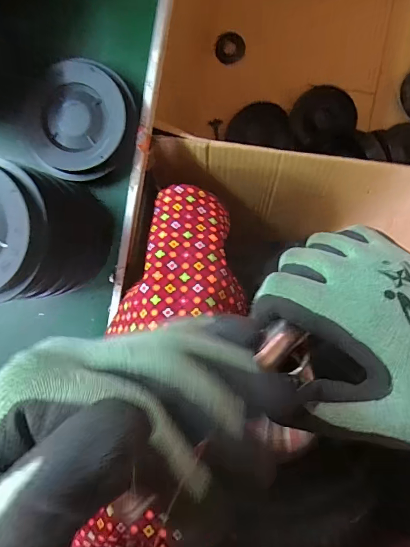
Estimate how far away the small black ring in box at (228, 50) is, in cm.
75.7
